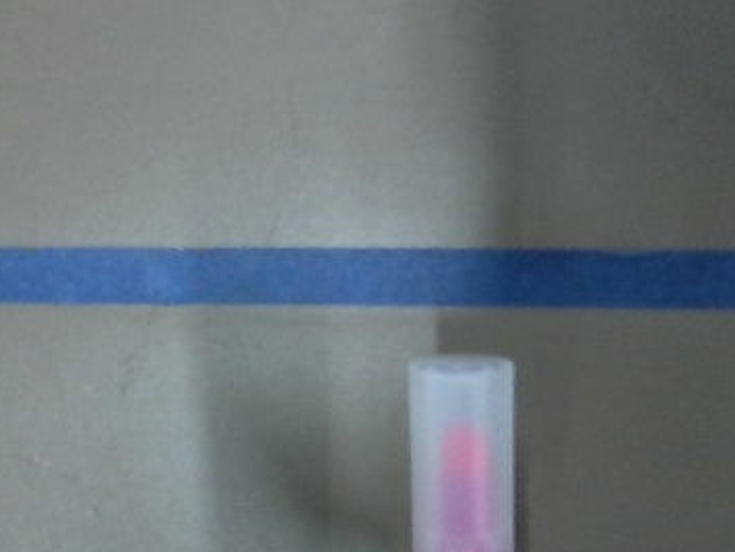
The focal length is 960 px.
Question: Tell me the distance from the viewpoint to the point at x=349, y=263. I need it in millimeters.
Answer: about 168 millimeters

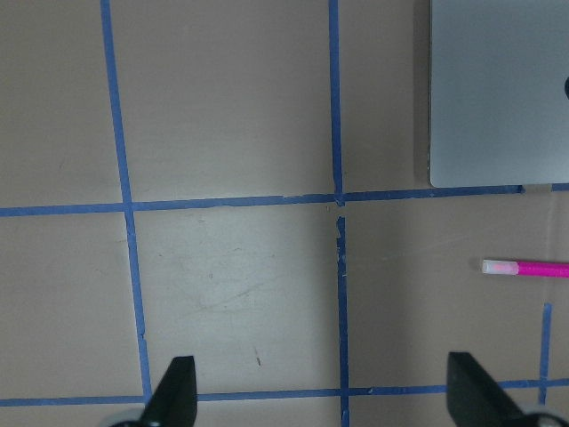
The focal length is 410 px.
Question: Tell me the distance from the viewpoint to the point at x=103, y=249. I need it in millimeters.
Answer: about 479 millimeters

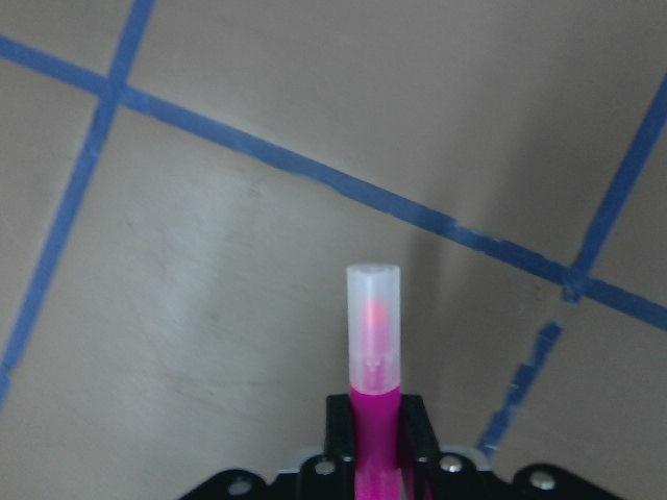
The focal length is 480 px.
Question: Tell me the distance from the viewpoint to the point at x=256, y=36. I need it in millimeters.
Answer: about 225 millimeters

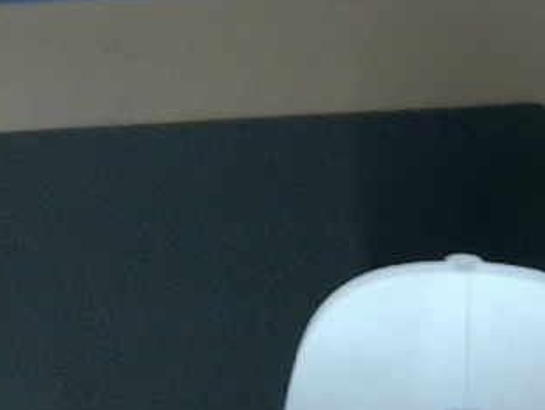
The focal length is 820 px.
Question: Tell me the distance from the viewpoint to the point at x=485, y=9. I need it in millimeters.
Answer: about 177 millimeters

